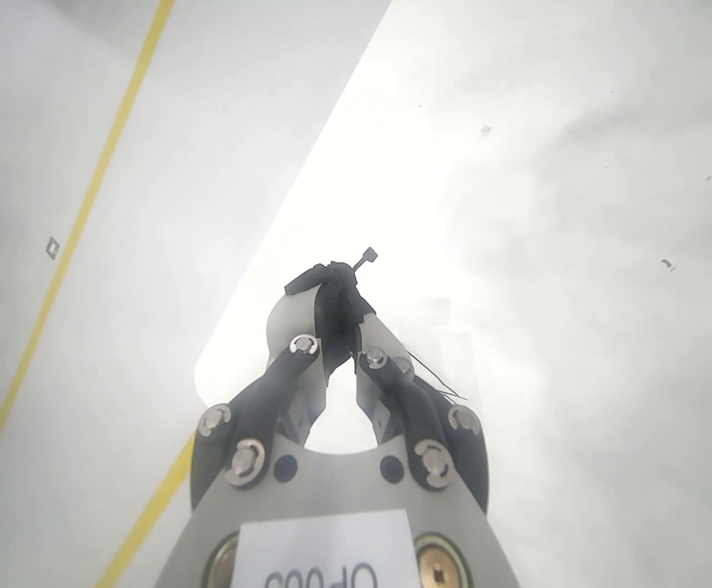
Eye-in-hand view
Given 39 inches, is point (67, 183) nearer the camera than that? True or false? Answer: False
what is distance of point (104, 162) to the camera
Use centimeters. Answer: The camera is 157.3 centimeters from point (104, 162).
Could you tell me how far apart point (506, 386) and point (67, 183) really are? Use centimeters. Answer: That's roughly 262.4 centimeters.
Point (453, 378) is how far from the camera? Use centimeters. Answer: It's roughly 28.5 centimeters from the lens.
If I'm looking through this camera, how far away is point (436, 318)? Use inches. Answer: About 11.5 inches from the camera.
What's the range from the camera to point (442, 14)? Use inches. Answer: Somewhere near 11.1 inches.
